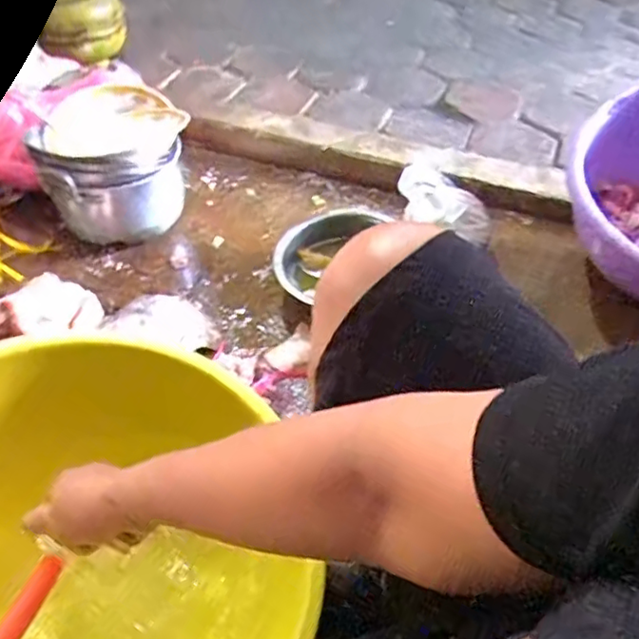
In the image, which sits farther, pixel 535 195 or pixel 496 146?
pixel 496 146

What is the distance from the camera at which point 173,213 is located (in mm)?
1134

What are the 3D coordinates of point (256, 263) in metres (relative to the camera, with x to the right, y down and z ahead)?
(-0.116, -0.102, 1.115)

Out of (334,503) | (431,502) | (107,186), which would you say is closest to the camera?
(431,502)

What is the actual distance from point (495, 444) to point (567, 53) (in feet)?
5.534

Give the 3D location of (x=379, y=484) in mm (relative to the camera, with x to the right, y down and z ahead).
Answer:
(30, 82, 303)

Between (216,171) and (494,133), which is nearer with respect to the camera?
(216,171)

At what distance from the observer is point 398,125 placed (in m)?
1.460

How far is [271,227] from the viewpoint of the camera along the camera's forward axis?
1.161 metres

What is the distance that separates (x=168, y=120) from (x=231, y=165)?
10.12 inches

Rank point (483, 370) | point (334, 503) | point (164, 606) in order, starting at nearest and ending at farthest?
1. point (334, 503)
2. point (483, 370)
3. point (164, 606)

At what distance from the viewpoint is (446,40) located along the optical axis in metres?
1.739

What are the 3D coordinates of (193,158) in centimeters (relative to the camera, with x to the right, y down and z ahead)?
(-26.6, -34.0, 128.6)

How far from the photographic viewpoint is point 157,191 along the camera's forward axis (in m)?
1.083

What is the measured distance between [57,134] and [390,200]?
0.611 metres

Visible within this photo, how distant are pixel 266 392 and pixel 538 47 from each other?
4.367ft

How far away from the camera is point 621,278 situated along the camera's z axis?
989mm

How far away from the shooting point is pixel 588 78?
160.3 centimetres

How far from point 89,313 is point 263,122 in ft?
1.810

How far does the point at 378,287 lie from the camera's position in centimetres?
38.4

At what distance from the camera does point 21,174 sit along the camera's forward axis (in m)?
1.138

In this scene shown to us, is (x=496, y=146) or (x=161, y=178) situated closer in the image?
(x=161, y=178)

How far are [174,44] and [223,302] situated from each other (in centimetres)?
99.0
